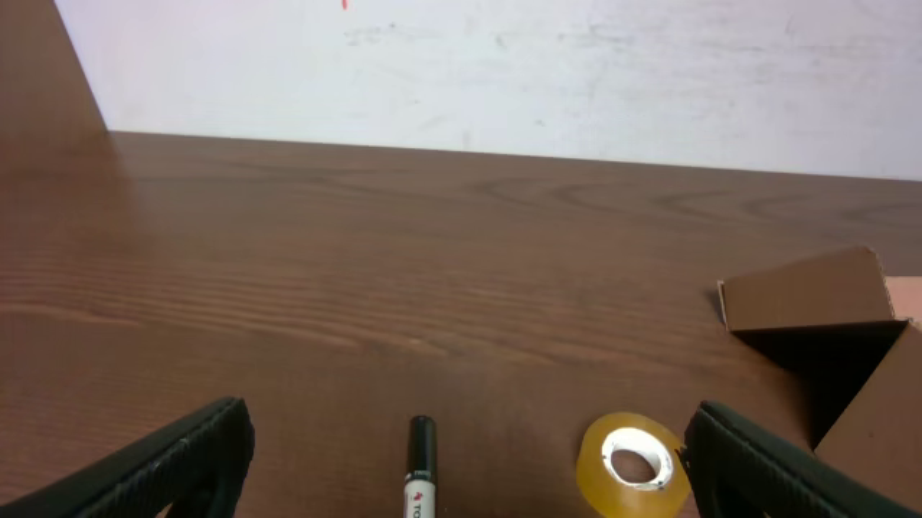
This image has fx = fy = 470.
Camera's view: is leftward or rightward the way to push the tape roll located at (625, 432) so it ends up touching the black-capped marker located at (421, 451)? Answer: Leftward.
A person faces the camera. To push the tape roll located at (625, 432) toward the black-capped marker located at (421, 451), which way should they slide it, their left or right? Answer: Right.
Right or left: which direction should I push the box located at (817, 310) to close its gap with the photo's centre line? Answer: Left.
